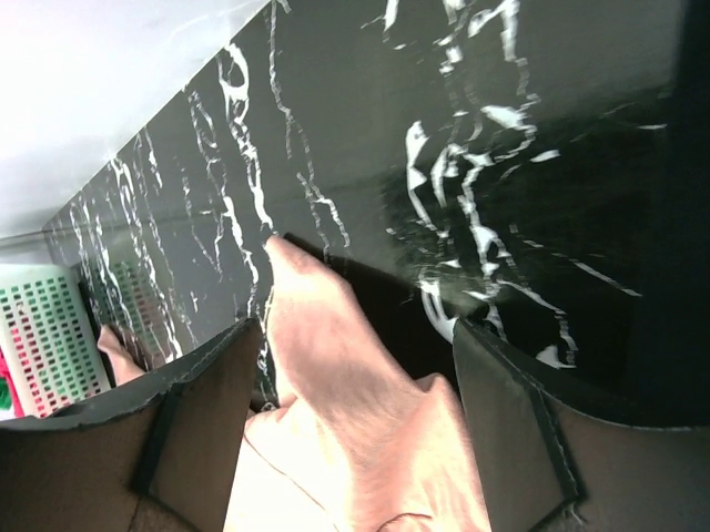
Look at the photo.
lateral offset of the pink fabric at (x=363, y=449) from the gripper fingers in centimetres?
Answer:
Right: 0.3 centimetres
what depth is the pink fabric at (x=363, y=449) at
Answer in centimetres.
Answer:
17.2 centimetres
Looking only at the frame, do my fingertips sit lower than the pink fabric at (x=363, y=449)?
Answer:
No
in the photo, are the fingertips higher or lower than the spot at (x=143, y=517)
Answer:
Higher
